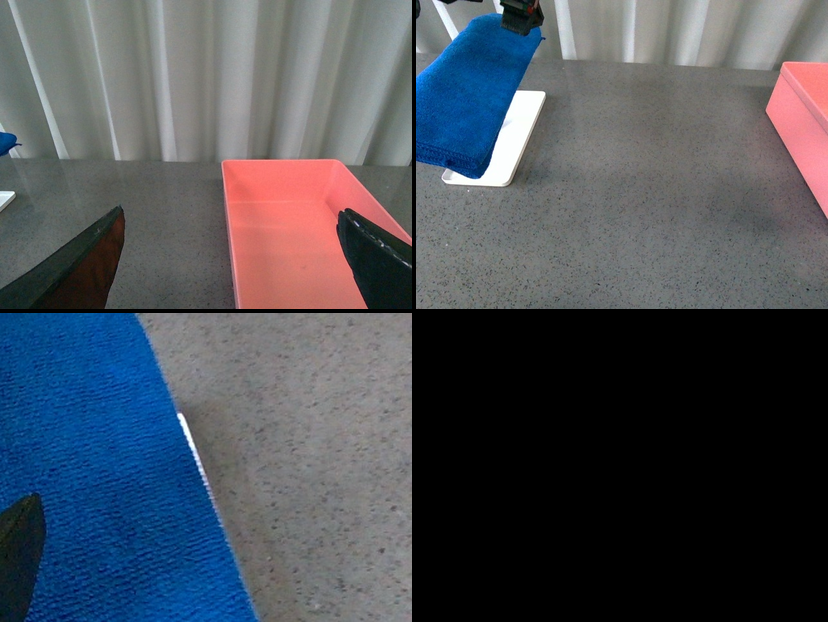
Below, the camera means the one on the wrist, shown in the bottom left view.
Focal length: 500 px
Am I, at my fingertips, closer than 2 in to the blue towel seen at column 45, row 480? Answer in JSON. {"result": false}
